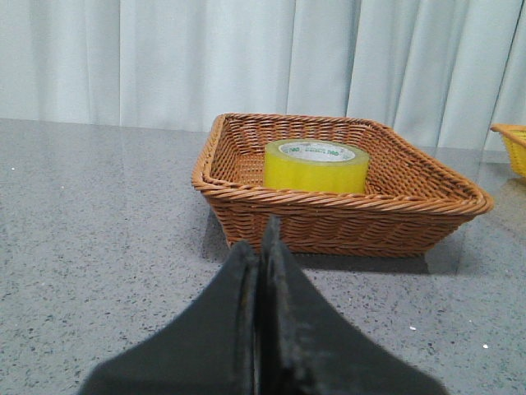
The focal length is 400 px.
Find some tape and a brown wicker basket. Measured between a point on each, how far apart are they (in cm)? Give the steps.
Tape: pixel (311, 164), depth ~ 38.6 cm
Brown wicker basket: pixel (415, 201), depth ~ 30.3 cm
Difference in the image plane ~ 7.5 cm
Depth difference = 38.6 - 30.3 = 8.3 cm
Total distance = sqrt(difference in the image plane**2 + depth difference**2) = sqrt(7.5**2 + 8.3**2) = 11.2 cm
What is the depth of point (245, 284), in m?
0.094
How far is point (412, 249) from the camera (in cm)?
34.6
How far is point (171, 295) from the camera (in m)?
0.282
